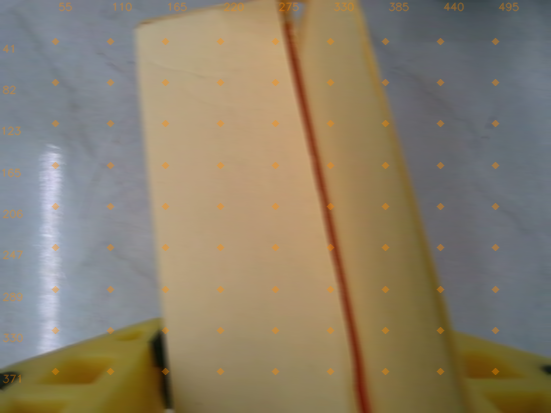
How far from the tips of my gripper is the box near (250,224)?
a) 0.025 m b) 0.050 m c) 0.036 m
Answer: c
